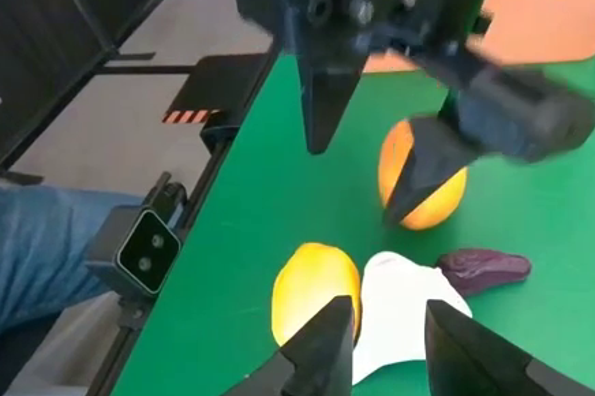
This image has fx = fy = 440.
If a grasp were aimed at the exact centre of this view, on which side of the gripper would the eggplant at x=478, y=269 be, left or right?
right
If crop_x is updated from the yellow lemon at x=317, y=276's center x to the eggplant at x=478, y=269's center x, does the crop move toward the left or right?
right
